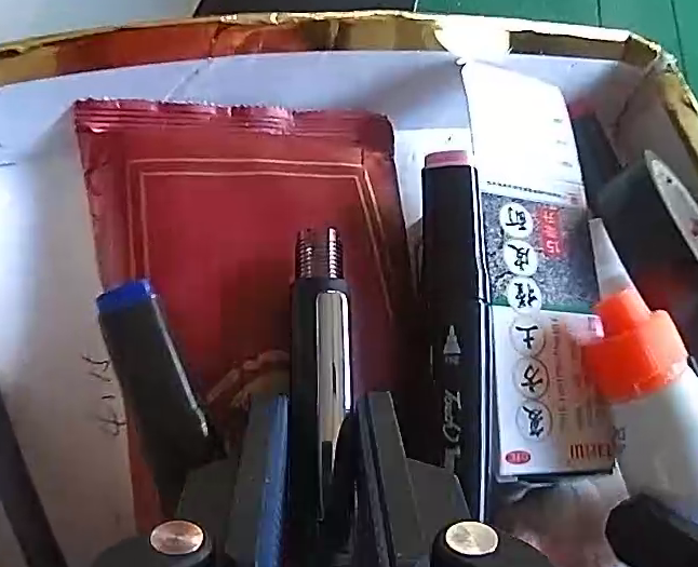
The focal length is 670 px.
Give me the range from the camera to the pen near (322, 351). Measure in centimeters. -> Its depth is about 12 centimetres.
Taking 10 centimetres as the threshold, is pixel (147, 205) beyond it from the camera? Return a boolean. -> True
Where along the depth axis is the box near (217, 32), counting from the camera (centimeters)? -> The depth is 15 centimetres.
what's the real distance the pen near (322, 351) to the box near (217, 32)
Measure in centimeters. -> approx 8 centimetres
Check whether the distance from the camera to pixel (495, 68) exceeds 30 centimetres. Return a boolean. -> False
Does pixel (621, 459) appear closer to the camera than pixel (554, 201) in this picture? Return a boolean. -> True
